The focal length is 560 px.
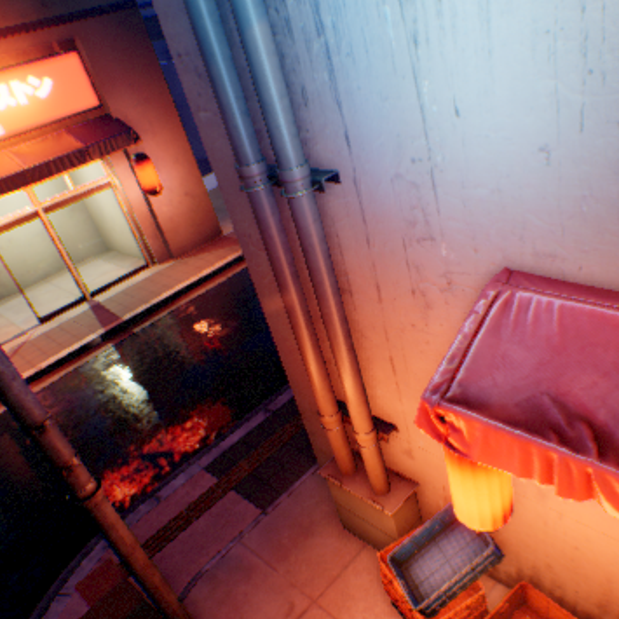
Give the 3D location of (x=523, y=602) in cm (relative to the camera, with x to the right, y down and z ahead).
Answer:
(215, 293, 517)

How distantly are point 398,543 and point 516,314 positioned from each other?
323 cm

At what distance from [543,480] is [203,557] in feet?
17.4

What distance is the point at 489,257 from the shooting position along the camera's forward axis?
138 inches

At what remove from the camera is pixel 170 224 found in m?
15.4

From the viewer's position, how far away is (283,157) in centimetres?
396

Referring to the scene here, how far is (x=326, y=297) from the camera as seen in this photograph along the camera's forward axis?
4478 millimetres

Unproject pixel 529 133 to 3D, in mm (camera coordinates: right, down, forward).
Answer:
(1172, -922, 2904)

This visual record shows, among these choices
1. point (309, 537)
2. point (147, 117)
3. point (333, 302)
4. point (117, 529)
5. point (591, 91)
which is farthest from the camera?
point (147, 117)

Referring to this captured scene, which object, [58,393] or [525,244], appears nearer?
[525,244]

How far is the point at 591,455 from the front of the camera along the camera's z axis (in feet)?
8.00

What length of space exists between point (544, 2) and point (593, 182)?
0.86 metres

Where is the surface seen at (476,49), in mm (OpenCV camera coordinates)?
(882, -1332, 2907)

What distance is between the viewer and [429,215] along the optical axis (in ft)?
12.1

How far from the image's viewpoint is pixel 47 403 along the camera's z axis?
11.4m

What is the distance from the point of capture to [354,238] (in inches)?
173

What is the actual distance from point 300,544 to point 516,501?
3018mm

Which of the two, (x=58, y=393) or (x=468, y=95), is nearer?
(x=468, y=95)

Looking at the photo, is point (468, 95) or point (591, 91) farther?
point (468, 95)

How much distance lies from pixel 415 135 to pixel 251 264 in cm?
271

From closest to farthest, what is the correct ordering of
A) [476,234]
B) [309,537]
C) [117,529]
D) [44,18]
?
[476,234] → [117,529] → [309,537] → [44,18]

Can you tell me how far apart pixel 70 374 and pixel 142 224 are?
4.67 meters

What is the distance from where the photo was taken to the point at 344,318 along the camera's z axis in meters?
4.63
